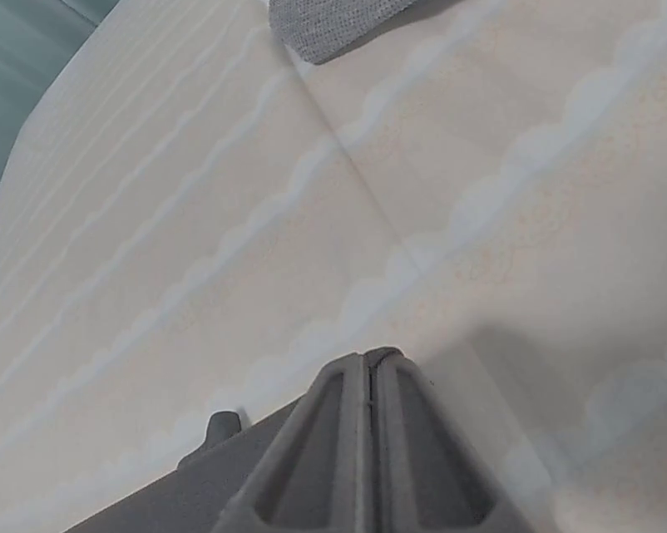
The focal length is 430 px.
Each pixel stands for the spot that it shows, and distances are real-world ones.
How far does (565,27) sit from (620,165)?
65mm

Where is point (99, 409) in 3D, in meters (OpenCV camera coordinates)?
(-0.149, 0.098, 0.266)

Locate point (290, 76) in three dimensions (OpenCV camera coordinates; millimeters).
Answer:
(-27, -113, 242)

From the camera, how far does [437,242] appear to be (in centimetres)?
15.2

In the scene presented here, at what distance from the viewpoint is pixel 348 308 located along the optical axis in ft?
0.56

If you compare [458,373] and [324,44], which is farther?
[324,44]

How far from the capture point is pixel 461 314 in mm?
140

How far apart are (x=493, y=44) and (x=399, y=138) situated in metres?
0.06

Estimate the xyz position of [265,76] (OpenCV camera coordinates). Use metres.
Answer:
(-0.046, -0.122, 0.261)

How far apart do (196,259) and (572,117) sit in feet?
0.67

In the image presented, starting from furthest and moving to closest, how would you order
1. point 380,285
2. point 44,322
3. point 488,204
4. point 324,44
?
point 44,322 > point 324,44 > point 380,285 > point 488,204

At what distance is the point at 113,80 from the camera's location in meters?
0.55

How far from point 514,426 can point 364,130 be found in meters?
0.14

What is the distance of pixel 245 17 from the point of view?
32.0 centimetres

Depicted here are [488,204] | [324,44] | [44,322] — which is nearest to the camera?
[488,204]

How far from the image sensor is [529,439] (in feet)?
0.38

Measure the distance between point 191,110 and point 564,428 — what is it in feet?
1.06

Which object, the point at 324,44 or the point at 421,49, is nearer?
the point at 421,49

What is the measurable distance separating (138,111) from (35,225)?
26.0 centimetres

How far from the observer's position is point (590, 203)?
121mm

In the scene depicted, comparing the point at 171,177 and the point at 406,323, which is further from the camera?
the point at 171,177

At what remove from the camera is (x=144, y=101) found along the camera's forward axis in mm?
411

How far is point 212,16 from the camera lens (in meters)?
0.38
